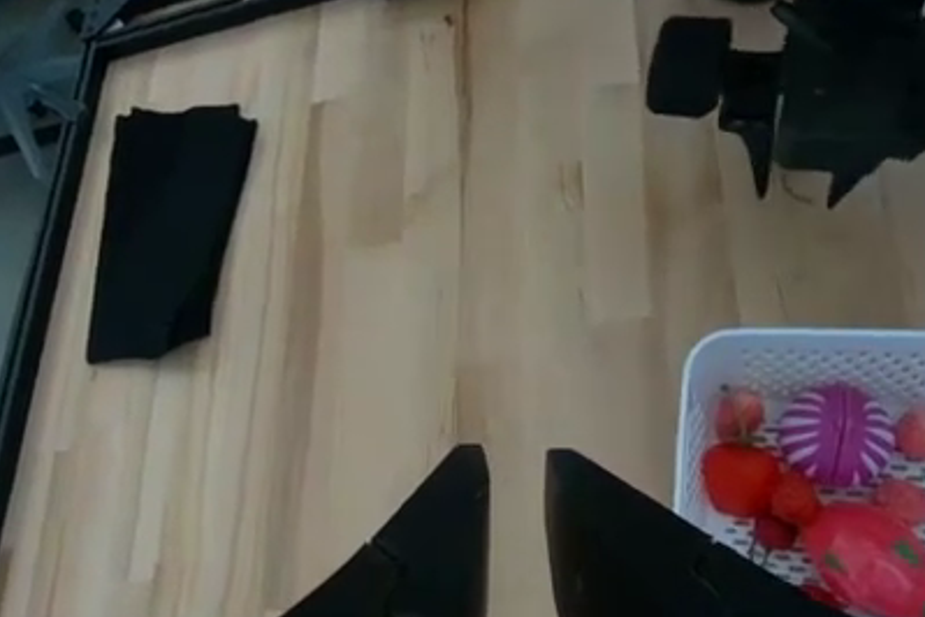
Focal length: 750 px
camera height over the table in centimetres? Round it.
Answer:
47
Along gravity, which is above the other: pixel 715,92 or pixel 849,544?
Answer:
pixel 715,92
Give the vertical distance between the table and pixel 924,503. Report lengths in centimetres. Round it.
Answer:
2
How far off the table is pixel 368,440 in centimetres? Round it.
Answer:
0
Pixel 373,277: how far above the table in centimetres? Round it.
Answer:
0
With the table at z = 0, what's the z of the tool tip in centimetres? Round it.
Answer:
36
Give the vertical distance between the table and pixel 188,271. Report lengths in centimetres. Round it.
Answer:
2
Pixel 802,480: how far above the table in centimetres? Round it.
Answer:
4
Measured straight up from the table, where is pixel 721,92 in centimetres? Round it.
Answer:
11
